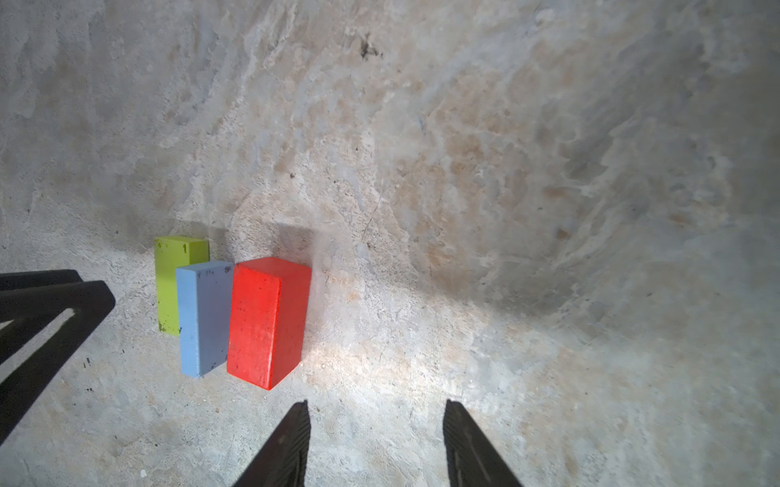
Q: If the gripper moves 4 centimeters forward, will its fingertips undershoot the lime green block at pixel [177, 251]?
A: Yes
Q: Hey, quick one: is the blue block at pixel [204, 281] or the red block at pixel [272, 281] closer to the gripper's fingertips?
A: The red block
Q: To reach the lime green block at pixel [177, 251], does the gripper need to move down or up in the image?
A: Up
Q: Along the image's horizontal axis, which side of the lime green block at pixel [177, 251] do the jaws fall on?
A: Right
